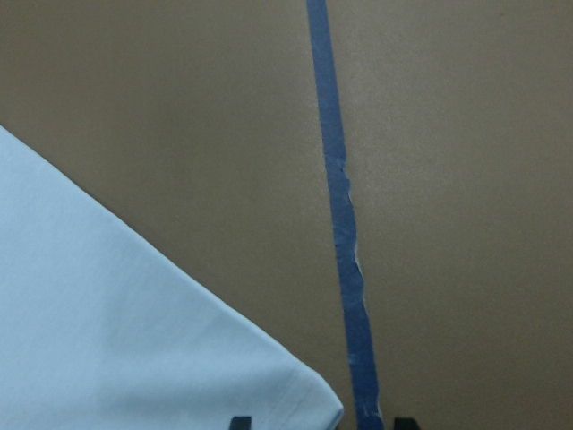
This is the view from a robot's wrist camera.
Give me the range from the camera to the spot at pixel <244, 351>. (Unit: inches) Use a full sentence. The camera sees the spot at pixel <244, 351> at a depth of 6.7 in.
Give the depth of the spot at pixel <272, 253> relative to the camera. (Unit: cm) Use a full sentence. Relative to the camera, the spot at pixel <272, 253> sits at a depth of 18.1 cm.
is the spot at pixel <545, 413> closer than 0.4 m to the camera yes
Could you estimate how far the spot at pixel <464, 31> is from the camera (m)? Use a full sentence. The z-distance from the camera to the spot at pixel <464, 31> is 0.203 m.
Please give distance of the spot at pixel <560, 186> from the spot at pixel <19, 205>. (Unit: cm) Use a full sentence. The spot at pixel <560, 186> and the spot at pixel <19, 205> sit about 24.7 cm from each other.
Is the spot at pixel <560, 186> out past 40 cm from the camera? no
